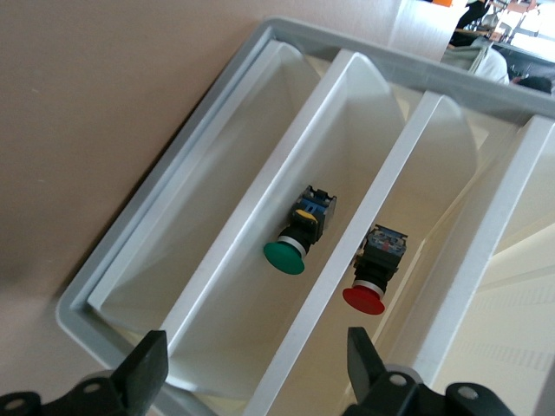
Input: Do you think the point at column 196, row 298 or the point at column 536, row 298 is closer to the camera?
Output: the point at column 196, row 298
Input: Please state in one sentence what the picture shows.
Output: The picture shows a grey bin with white compartments, two of which each hold a push button, one green and one red, with black gripper fingers visible at the bottom edge.
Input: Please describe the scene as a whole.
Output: A grey container divided into long white compartments rests on a brownish surface, with a green-capped push button in one compartment and a red-capped push button in the next. Two black gripper fingers extend into view from the bottom edge. Part of a cluttered background is visible in the upper right corner.
Input: What distance separates the red button at column 373, row 273 from the camera?
Output: 29.8cm
Input: Does the point at column 384, row 380 appear closer to the camera than the green-capped button at column 299, row 235 in this picture?
Output: yes
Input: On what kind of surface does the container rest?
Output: A plain, brownish surface
